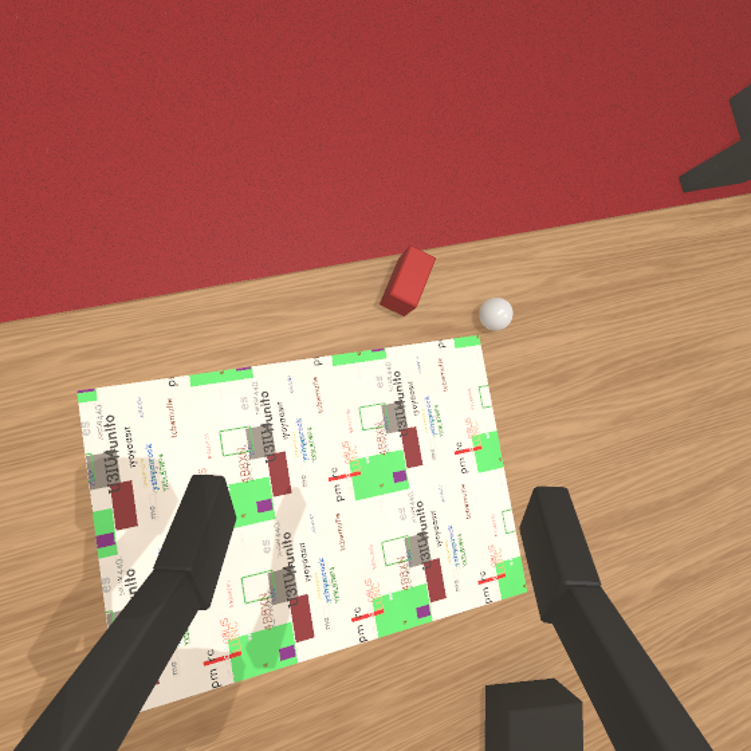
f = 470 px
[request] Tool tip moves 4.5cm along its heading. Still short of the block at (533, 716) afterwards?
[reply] nope
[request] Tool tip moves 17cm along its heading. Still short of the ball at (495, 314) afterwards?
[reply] yep
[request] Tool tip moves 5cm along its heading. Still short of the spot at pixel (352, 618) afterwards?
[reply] yep
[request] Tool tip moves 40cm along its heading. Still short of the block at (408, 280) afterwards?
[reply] nope
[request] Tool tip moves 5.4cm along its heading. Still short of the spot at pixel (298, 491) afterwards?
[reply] yep
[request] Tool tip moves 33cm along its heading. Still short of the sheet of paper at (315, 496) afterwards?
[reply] nope
